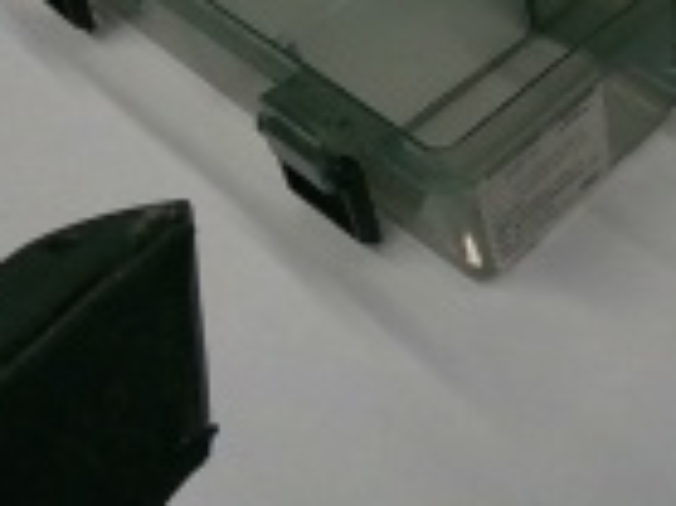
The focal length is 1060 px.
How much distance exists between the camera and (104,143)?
0.908 ft

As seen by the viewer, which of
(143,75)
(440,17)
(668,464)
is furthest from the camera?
(143,75)

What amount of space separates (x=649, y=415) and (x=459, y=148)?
2.35 inches

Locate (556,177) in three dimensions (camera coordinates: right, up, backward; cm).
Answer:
(4.4, 1.5, -21.1)

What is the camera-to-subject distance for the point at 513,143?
191mm

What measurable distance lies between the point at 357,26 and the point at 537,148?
0.05m

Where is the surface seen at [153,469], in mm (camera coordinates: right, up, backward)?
(-13, -16, -86)

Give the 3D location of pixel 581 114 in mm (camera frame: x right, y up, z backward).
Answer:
(47, 27, -202)

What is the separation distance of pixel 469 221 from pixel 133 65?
126 mm

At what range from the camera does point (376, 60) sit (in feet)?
0.76

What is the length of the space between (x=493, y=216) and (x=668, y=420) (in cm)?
5.0

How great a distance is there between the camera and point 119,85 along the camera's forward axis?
0.29 m

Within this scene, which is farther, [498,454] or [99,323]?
[498,454]

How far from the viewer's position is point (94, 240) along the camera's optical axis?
8.5cm

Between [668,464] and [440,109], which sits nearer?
[668,464]

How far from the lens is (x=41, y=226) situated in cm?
26.4

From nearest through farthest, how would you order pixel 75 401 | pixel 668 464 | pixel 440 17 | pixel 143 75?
pixel 75 401 < pixel 668 464 < pixel 440 17 < pixel 143 75

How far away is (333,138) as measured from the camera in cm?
20.9

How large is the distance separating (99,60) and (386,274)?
4.55 inches

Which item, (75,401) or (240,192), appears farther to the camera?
(240,192)

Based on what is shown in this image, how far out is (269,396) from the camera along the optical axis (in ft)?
0.71

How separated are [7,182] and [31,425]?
0.21 meters

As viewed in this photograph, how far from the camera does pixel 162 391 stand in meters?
0.09
